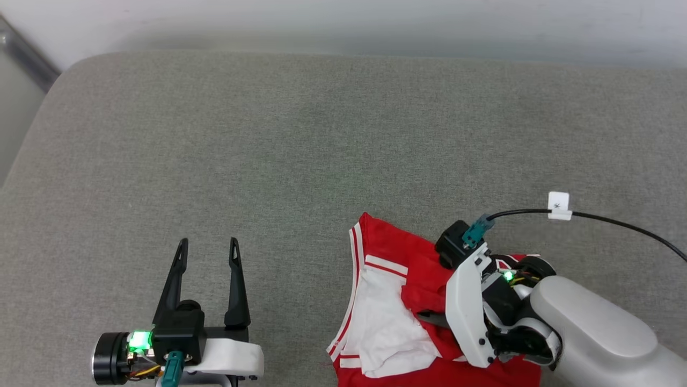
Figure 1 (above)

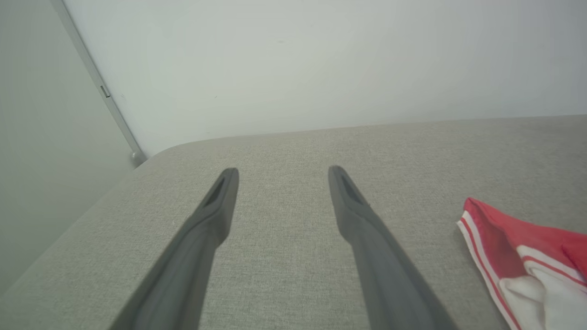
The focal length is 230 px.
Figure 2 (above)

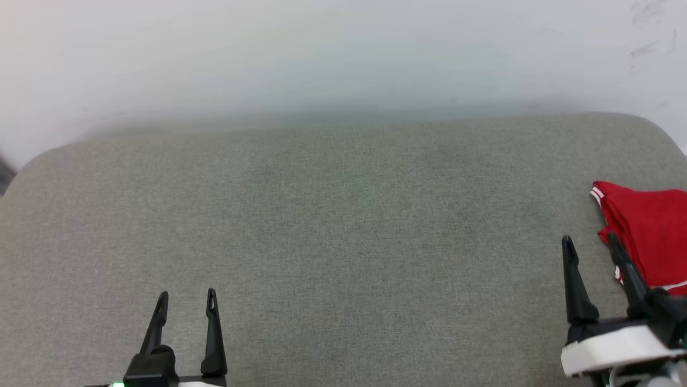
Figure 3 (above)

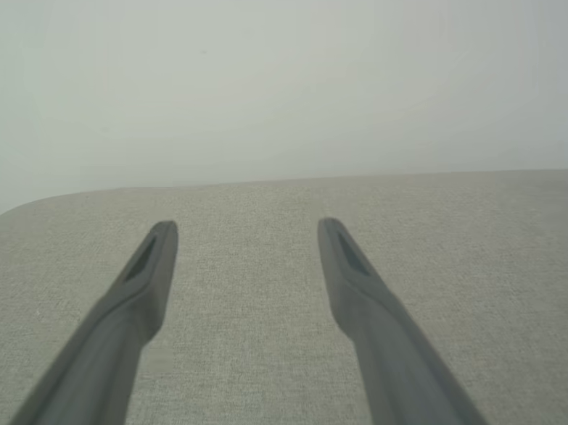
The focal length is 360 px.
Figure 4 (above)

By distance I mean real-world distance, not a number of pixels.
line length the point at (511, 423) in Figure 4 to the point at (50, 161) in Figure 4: 79.3 centimetres
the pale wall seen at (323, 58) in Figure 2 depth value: 54.7 centimetres
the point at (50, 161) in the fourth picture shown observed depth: 67.9 centimetres
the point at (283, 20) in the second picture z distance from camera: 51.4 centimetres
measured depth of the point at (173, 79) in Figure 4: 60.2 centimetres
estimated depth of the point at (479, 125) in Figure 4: 64.9 centimetres
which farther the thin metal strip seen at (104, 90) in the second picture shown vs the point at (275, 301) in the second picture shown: the thin metal strip seen at (104, 90) in the second picture shown
